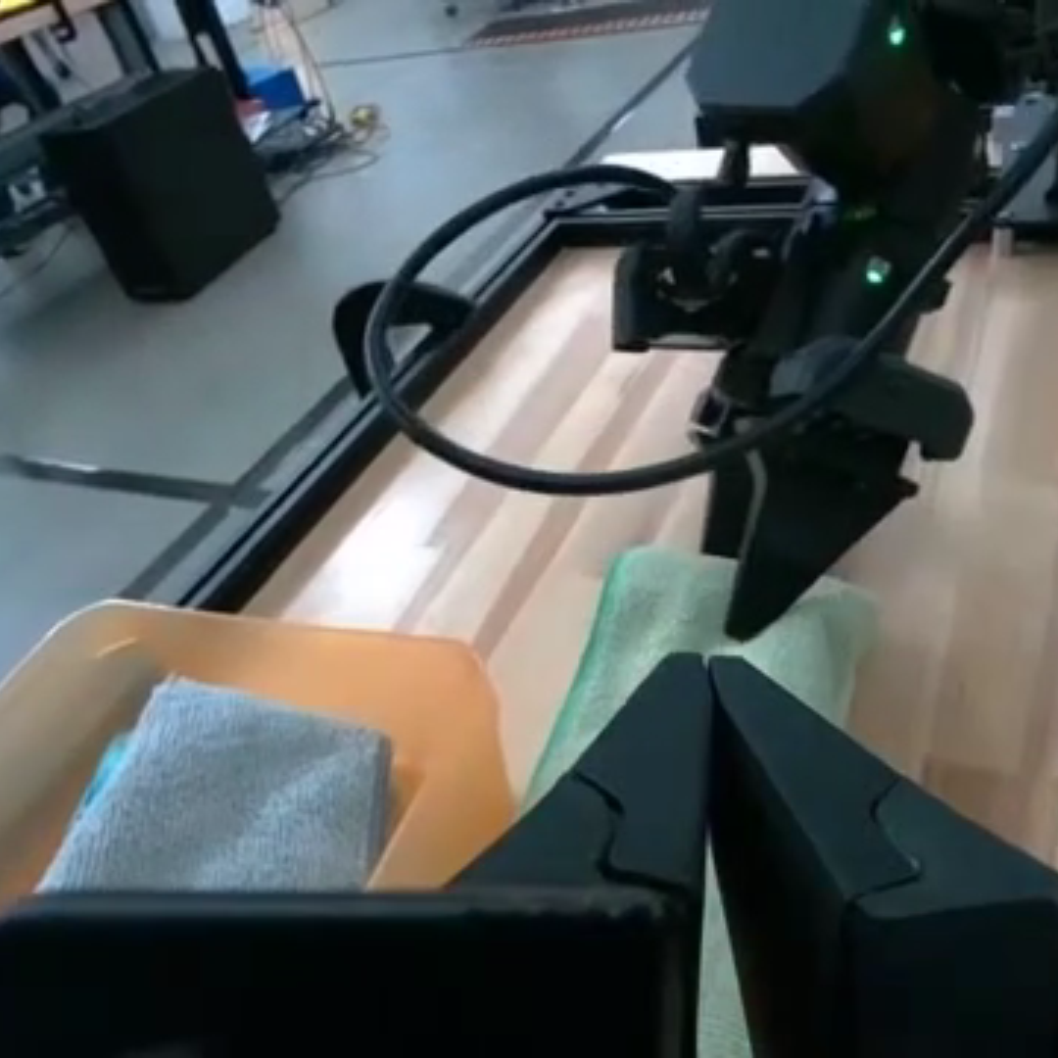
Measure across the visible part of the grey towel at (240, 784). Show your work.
True span ~ 8.5 cm
Opposite edges: (104, 784), (386, 784)
Span in pixels = 386 - 104 = 282 px
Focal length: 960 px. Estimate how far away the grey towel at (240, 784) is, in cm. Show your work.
Distance = focal length * true span / span in pixels = 960 * 8.5 / 282 = 28.9 cm
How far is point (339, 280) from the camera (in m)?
3.020
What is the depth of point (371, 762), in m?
0.318
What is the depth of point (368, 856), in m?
0.300
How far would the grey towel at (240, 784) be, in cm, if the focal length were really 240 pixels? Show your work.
Distance = focal length * true span / span in pixels = 240 * 8.5 / 282 = 7.2 cm
